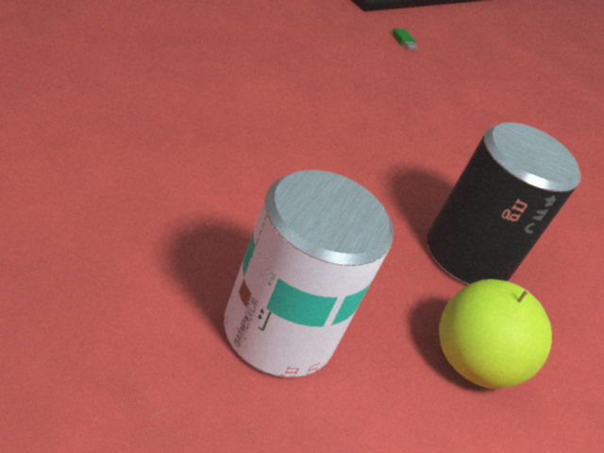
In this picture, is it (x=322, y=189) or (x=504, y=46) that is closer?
(x=322, y=189)

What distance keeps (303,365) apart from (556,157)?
23.8 cm

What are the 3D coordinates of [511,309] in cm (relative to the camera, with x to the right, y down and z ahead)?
(13.0, 5.1, 44.4)

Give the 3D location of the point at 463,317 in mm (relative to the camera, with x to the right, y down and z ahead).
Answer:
(102, 57, 449)

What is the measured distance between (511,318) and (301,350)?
133 millimetres

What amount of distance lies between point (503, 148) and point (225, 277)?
211 mm

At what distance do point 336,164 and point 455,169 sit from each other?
124mm

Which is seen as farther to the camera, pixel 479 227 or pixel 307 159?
pixel 307 159

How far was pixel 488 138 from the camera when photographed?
0.502 metres

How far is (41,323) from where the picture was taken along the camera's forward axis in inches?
16.25

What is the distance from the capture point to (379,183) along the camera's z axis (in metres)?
0.612

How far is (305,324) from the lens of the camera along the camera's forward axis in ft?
1.304

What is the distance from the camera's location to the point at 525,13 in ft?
3.335

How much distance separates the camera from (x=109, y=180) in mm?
516

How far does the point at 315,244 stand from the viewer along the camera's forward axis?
0.364m

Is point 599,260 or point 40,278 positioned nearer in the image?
point 40,278

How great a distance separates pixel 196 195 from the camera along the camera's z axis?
1.744ft
